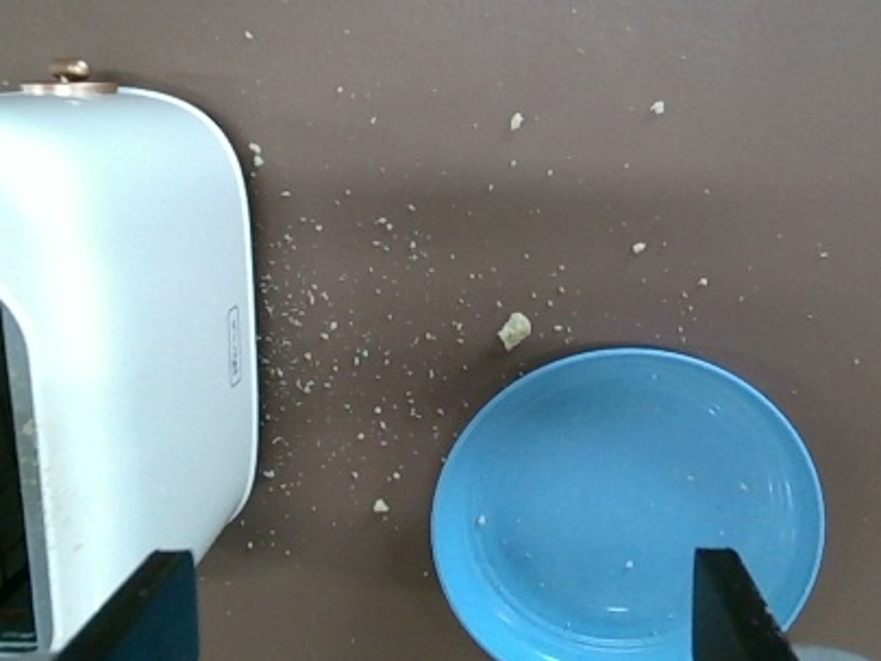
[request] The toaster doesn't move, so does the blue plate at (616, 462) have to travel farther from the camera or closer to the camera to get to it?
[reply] closer
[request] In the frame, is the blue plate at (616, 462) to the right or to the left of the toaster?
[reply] right
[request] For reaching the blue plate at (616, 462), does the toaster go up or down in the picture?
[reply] down
